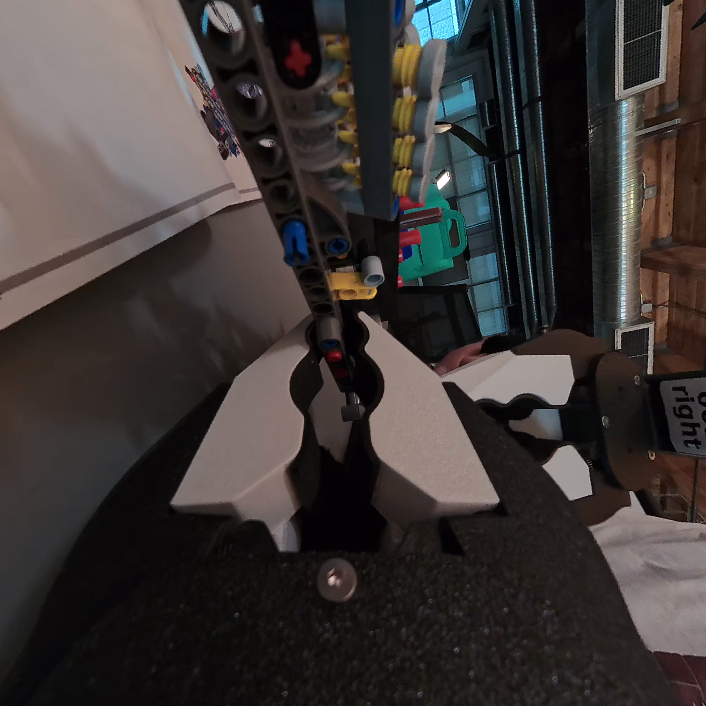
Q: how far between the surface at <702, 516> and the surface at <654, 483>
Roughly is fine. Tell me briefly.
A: That's roughly 0.5 m.
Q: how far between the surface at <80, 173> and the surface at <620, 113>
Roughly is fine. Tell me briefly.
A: That's roughly 4.0 m.
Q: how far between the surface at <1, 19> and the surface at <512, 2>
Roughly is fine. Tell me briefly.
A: That's roughly 7.1 m.
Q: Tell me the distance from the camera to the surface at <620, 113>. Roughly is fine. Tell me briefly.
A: Maybe 2.8 m.
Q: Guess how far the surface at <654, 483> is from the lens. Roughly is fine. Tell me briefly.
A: 4.0 m or so.
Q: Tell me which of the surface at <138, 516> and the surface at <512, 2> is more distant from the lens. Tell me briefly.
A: Probably the surface at <512, 2>.
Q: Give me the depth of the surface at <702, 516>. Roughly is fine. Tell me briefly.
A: Its depth is about 3.5 m.
